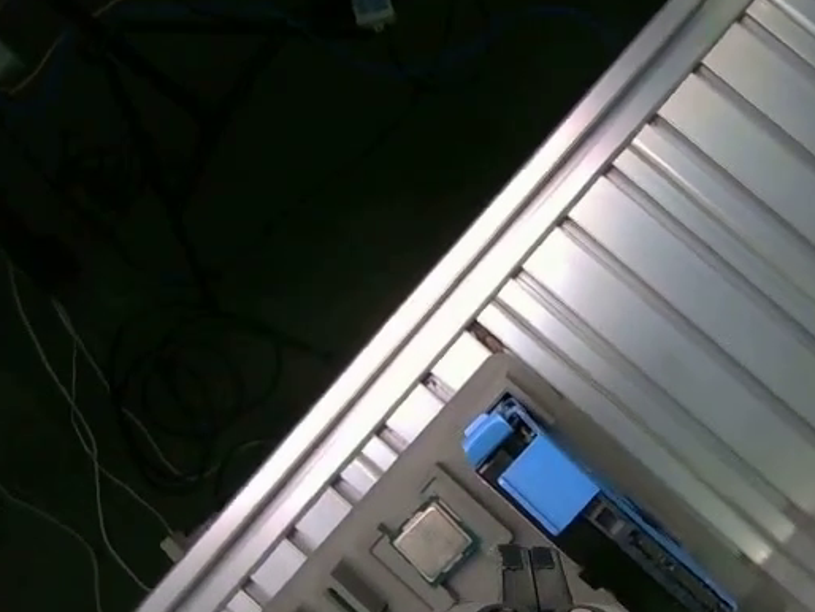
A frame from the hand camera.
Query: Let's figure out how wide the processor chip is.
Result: 0.036 meters
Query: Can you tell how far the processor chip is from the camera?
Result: 0.337 meters
